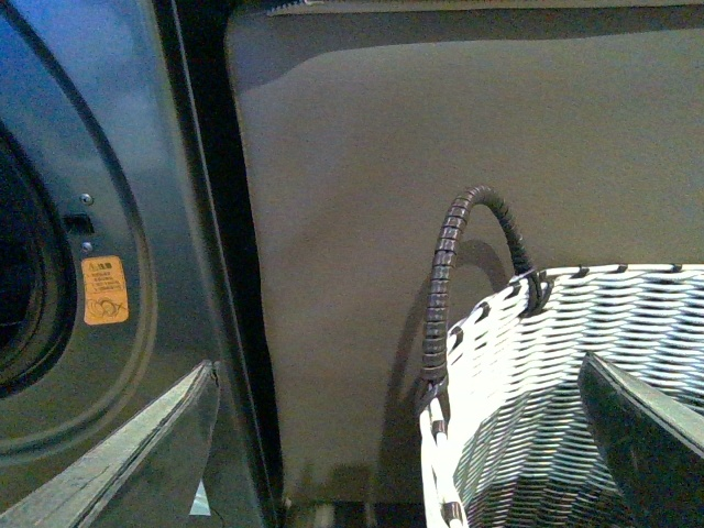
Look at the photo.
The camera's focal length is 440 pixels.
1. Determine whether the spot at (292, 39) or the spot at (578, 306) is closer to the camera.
The spot at (292, 39).
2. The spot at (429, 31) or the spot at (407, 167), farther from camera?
The spot at (407, 167).
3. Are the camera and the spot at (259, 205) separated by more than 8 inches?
Yes.
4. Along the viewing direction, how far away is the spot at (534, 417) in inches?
15.0 inches.
